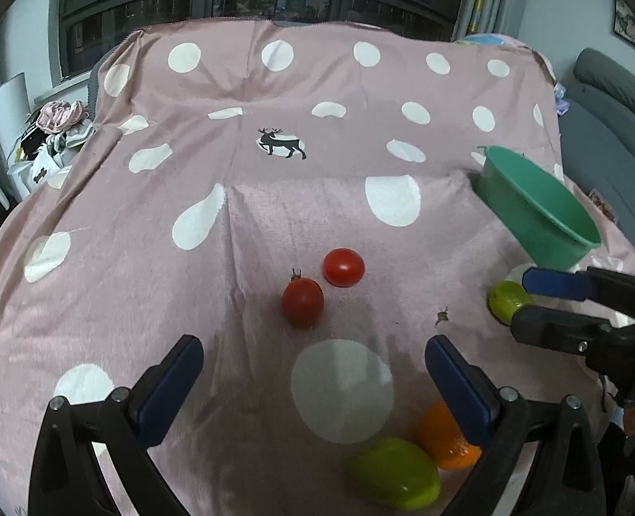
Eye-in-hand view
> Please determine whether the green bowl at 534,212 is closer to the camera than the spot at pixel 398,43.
Yes
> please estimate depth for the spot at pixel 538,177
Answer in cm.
30.5 centimeters from the camera.
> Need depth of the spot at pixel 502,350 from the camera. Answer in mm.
It's about 170 millimeters away.
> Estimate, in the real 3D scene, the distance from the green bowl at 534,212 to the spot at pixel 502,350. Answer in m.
About 0.142 meters apart.
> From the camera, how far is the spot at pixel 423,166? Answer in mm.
It's 364 millimeters away.
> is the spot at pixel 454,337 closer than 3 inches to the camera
No
